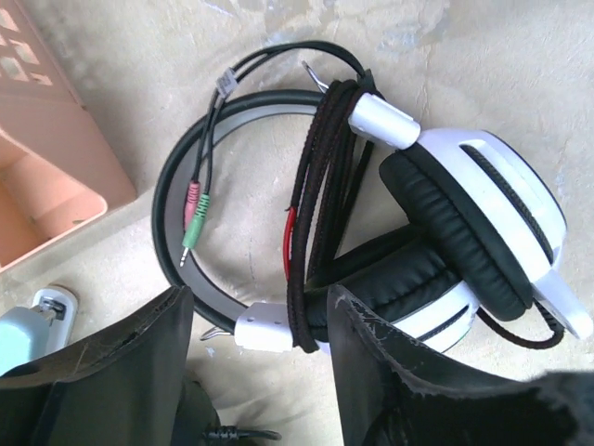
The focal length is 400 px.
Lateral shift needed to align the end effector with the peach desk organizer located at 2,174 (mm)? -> 180 mm to the left or so.
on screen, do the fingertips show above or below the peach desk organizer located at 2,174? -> In the frame, the fingertips are below the peach desk organizer located at 2,174.
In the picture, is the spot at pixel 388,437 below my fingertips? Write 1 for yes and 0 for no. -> 1.
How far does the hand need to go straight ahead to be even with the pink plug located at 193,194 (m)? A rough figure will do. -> Roughly 0.09 m.
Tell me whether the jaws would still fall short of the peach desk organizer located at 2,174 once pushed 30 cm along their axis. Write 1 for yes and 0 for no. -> 0
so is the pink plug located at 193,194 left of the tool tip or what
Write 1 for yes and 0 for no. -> 1
